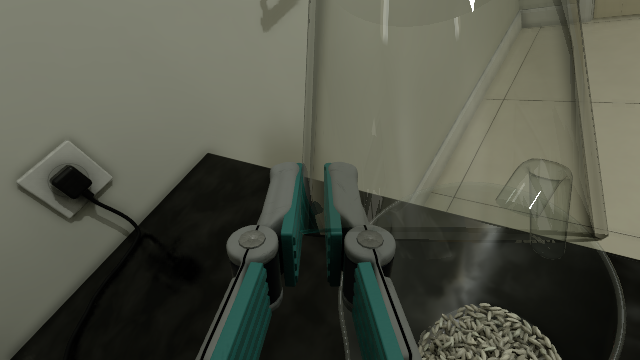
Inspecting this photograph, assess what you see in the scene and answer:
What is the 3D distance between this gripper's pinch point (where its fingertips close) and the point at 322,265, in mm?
258

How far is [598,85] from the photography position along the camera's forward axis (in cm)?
145.2

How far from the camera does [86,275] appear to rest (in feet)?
1.824

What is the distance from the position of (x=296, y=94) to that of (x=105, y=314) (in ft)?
1.854

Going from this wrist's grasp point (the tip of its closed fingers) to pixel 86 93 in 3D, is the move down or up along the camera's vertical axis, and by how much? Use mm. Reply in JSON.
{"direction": "up", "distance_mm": 138}

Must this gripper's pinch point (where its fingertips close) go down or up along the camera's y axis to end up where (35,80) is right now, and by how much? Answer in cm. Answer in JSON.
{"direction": "up", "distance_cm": 14.4}

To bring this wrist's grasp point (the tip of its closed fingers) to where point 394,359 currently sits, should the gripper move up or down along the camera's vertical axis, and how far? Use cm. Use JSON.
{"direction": "down", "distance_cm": 2.6}

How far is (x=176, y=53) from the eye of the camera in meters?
0.596

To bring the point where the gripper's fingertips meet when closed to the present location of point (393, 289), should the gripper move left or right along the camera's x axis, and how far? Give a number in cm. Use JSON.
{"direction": "right", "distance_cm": 2.3}

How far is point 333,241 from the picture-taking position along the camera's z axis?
106mm

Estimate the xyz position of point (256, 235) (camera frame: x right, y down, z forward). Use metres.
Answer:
(-0.019, 0.016, 0.102)

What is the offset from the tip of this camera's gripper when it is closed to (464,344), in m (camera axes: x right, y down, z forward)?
(0.109, 0.111, 0.122)

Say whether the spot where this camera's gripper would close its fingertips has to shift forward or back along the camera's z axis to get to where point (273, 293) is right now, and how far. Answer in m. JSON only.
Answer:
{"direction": "back", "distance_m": 0.030}

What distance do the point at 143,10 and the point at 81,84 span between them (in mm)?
151

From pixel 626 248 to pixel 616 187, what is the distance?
0.761 ft

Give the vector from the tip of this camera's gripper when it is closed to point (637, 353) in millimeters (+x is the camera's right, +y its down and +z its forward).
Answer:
(211, 103, 92)

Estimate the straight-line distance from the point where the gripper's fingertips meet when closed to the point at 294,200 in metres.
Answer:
0.018

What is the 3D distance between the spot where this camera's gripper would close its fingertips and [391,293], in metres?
0.051

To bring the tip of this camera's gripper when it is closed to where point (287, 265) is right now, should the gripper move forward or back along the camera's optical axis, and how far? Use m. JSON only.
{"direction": "back", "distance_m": 0.024}

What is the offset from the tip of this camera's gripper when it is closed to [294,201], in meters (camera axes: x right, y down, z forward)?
(-0.006, -0.003, -0.017)
